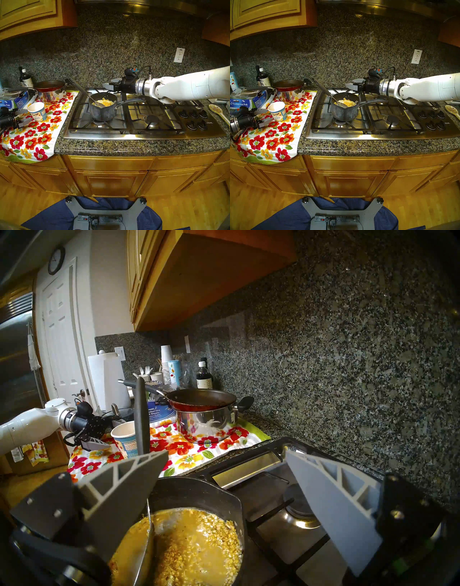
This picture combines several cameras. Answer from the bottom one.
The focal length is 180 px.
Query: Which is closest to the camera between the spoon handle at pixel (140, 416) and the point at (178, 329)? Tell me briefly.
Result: the spoon handle at pixel (140, 416)
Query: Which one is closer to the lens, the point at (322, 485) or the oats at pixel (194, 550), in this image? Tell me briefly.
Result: Closer: the point at (322, 485)
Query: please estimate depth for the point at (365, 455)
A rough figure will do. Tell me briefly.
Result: Roughly 338 millimeters.
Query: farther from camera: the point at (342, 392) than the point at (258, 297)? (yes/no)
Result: no
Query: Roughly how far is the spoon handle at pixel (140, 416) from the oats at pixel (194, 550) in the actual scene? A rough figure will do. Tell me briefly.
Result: 156 millimeters
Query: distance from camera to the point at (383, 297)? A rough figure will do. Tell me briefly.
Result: 236 millimeters from the camera.
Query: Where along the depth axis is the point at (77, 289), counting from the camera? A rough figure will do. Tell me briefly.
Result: Close to 1113 millimeters.
